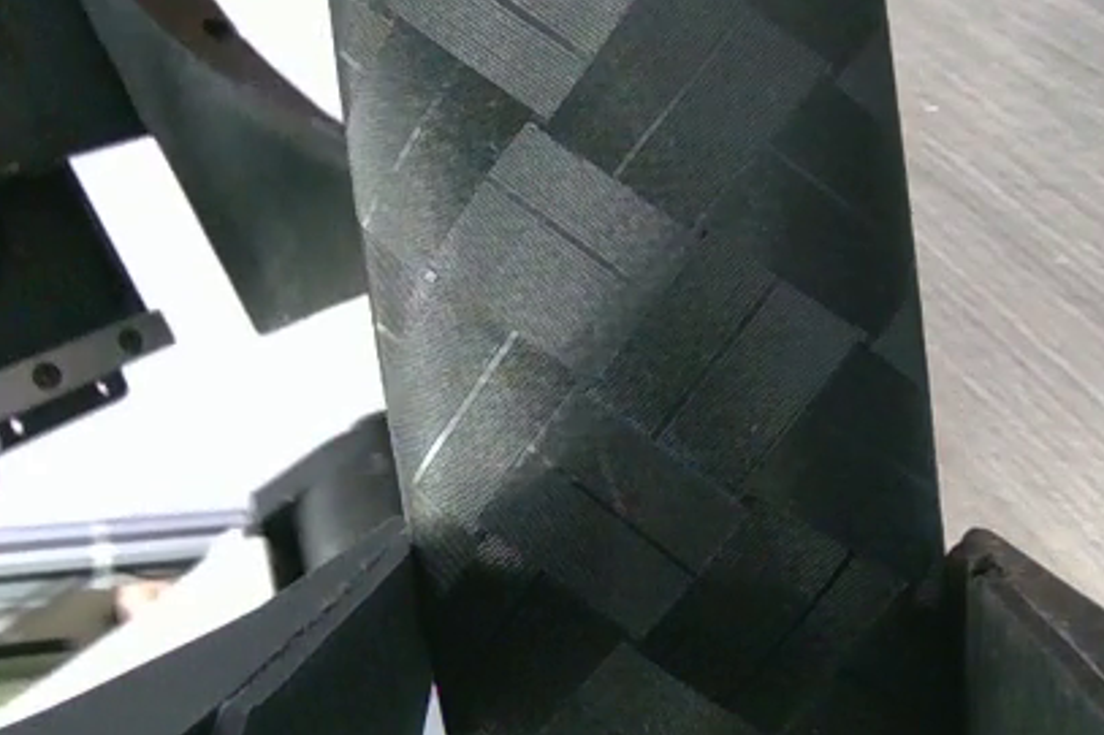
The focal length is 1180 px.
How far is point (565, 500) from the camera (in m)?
0.123
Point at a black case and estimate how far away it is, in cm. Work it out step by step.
Position in the image: (646, 362)
Opposite edges: (388, 399), (921, 330)
Size in the image = √((921 − 388)² + (399 − 330)²) = 537 px
True size ≈ 5.8 cm
Depth = focal length × true size / size in the image = 1180 × 5.8 / 537 = 12.7 cm
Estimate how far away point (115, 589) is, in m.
0.759
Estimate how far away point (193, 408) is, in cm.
73.6
